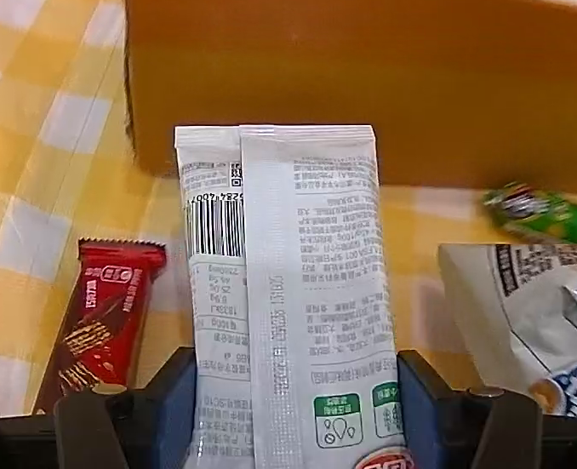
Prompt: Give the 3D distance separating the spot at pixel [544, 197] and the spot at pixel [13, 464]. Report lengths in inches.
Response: 9.1 inches

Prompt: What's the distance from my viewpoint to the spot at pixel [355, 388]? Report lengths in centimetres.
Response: 14.2 centimetres

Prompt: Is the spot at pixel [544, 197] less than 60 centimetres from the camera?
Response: yes

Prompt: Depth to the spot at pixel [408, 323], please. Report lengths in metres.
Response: 0.240 metres

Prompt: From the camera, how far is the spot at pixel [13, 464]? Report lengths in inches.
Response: 3.5 inches

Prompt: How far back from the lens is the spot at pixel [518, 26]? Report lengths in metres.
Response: 0.184 metres

